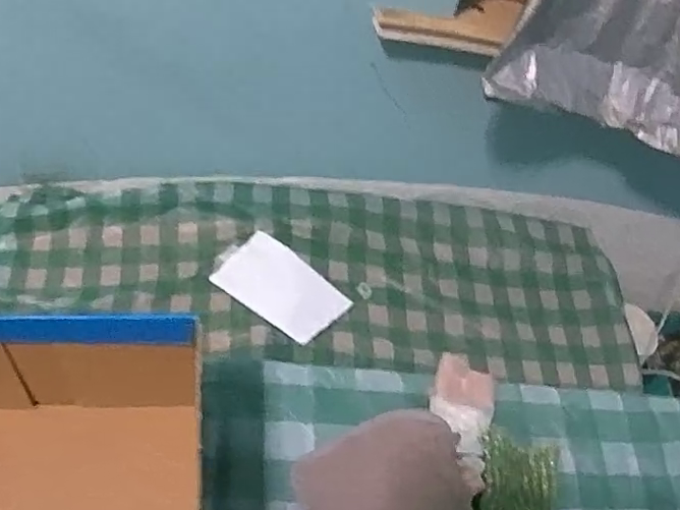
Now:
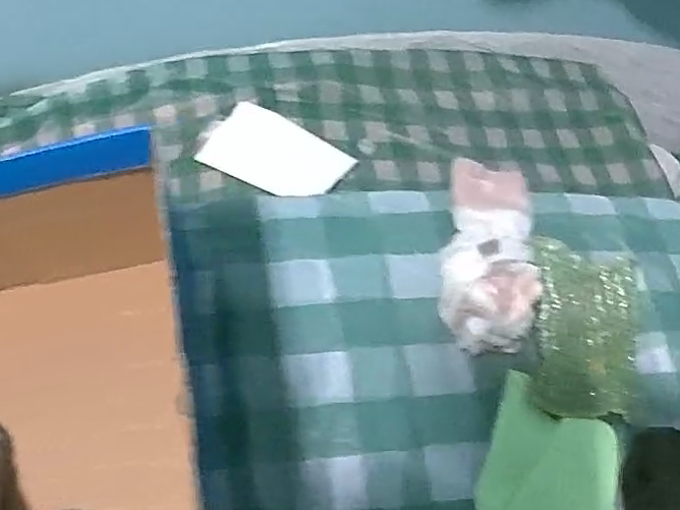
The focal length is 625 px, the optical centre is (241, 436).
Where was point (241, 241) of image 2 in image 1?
[246, 399]
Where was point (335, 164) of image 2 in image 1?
[334, 304]
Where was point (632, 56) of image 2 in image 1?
[624, 221]
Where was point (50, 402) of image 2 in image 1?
[76, 508]
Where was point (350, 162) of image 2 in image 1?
[347, 304]
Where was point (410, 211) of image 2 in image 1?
[389, 390]
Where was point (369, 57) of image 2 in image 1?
[380, 204]
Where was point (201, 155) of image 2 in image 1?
[215, 276]
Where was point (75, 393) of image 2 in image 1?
[98, 505]
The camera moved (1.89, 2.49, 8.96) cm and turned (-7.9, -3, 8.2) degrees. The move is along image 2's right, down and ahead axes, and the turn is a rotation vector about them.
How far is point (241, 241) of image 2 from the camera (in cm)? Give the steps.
Match in image 1: (246, 399)
Lens distortion: too large to triangulate
Depth by eye ≈ 36.0 cm
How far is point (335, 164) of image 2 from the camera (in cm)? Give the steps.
Match in image 1: (334, 304)
Lens distortion: too large to triangulate
Depth by eye ≈ 75.6 cm
